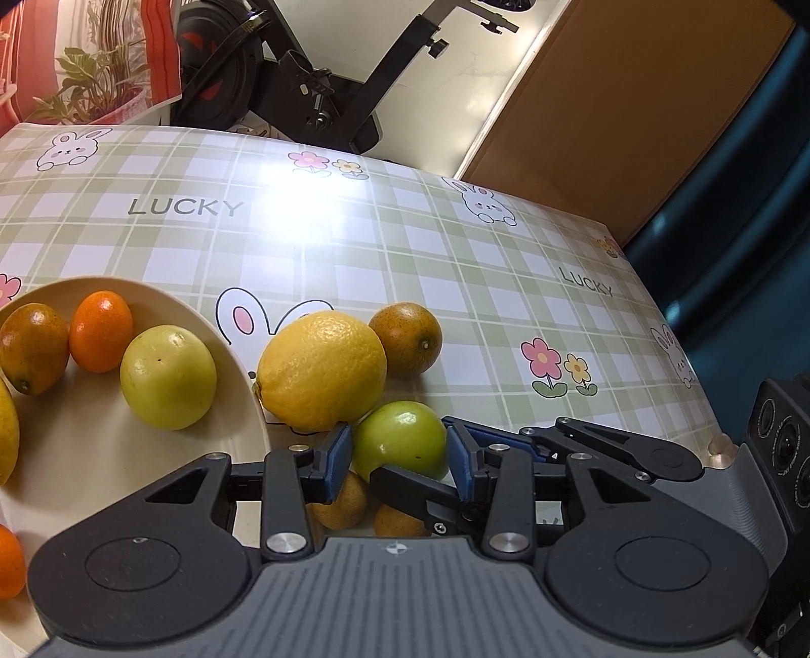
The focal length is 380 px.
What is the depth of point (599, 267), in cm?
43.2
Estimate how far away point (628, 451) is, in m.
0.153
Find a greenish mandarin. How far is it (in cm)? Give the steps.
Location: (408, 339)
Opposite edges: (395, 303), (423, 372)
Size in pixels = √((423 - 395)² + (372 - 303)²) = 74 px
True size ≈ 4.1 cm
Distance = focal length · true size / size in pixels = 380 · 4.1 / 74 = 21.1 cm
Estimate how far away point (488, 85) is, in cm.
90.9
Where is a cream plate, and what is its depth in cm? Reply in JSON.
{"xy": [102, 456], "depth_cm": 13.1}
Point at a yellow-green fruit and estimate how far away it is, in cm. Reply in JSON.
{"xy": [167, 377], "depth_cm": 13.0}
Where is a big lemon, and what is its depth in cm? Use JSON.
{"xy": [322, 370], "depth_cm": 15.3}
